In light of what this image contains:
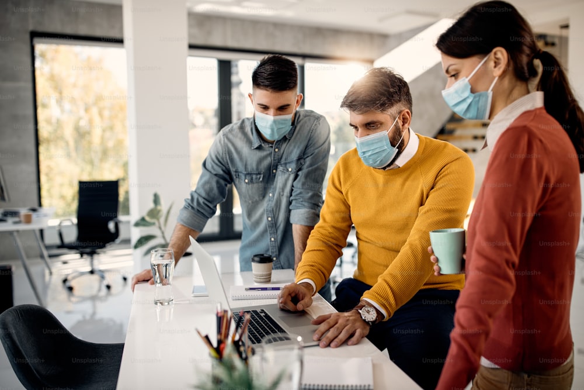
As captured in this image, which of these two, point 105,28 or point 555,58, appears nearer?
point 555,58

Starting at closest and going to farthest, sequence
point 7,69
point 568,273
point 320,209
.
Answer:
1. point 568,273
2. point 320,209
3. point 7,69

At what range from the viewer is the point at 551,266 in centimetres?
106

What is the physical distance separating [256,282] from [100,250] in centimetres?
496

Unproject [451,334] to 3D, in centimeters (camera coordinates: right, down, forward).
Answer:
(33, 29, 100)

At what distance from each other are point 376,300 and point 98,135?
232 inches

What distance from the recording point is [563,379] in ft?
3.69

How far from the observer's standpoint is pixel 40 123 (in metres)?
6.14

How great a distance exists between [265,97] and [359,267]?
811 millimetres

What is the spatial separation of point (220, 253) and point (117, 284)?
1.75 meters

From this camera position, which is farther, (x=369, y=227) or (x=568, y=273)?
(x=369, y=227)

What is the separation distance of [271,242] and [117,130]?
509cm

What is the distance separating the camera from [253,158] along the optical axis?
2.25 meters

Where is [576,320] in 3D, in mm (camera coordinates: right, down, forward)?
(2189, 967, 3736)

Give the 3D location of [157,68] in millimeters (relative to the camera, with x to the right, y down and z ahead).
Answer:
(-1223, -1152, 4406)

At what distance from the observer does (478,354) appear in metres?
0.96

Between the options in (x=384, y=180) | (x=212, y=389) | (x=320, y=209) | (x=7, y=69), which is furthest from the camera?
(x=7, y=69)

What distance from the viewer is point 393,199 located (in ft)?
5.82

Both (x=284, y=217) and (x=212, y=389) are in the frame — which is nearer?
(x=212, y=389)

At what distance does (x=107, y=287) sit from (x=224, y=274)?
306cm

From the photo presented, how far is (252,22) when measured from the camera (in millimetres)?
7035

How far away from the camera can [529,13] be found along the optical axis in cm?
666

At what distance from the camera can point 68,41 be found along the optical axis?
240 inches
